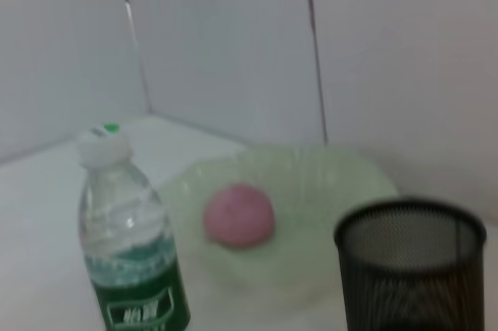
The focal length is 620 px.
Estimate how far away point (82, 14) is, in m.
0.895
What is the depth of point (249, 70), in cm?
73.7
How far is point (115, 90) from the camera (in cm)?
95.3
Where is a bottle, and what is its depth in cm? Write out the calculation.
Location: (131, 260)
Endpoints: (82, 248), (172, 227)
Size in pixels = √((172 - 82)² + (248 - 227)²) = 92 px
Physical size ≈ 5.8 cm
Depth = focal length · physical size / size in pixels = 620 · 5.8 / 92 = 39.1 cm
